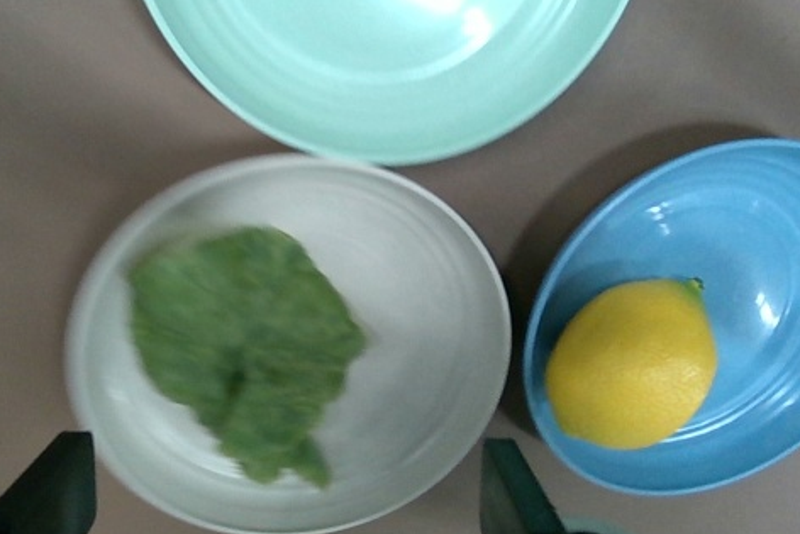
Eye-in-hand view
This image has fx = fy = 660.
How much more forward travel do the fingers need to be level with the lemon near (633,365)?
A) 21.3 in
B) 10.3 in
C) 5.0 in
C)
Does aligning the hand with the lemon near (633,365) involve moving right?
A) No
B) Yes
B)
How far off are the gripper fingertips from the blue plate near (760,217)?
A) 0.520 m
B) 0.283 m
B)
